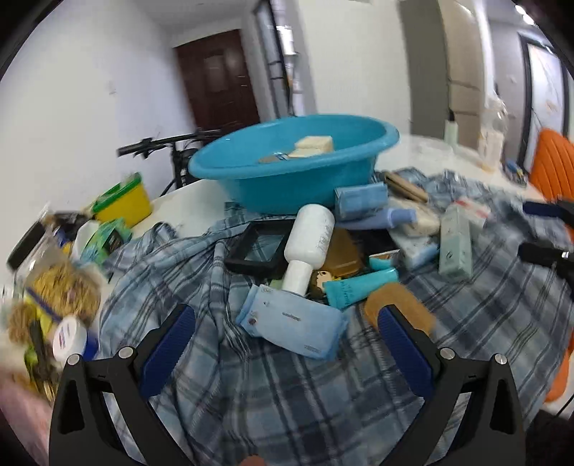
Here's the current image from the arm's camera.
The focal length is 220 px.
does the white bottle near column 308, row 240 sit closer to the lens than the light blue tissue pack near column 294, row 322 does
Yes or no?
no
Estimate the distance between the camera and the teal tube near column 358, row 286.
about 18.6 cm
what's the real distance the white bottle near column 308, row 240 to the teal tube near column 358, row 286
about 6.2 cm
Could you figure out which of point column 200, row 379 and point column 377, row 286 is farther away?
point column 377, row 286
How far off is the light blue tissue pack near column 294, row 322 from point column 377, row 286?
about 8.2 cm
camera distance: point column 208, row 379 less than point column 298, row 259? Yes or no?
yes
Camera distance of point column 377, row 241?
about 20.9 cm
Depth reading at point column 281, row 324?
about 16.5 cm
